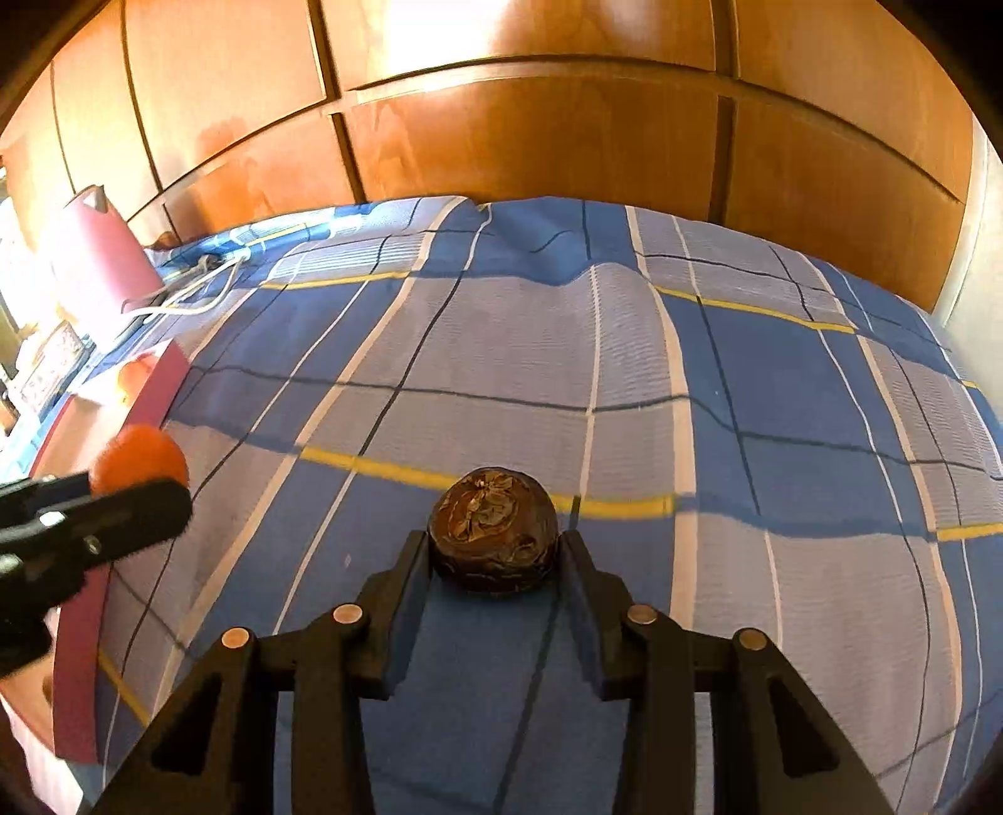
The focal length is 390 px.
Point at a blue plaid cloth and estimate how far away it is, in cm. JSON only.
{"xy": [760, 437], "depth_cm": 14.5}
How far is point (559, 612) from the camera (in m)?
0.112
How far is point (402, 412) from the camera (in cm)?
17.8
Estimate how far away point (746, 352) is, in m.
0.179
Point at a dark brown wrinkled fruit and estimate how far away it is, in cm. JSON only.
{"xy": [493, 527], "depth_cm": 11.1}
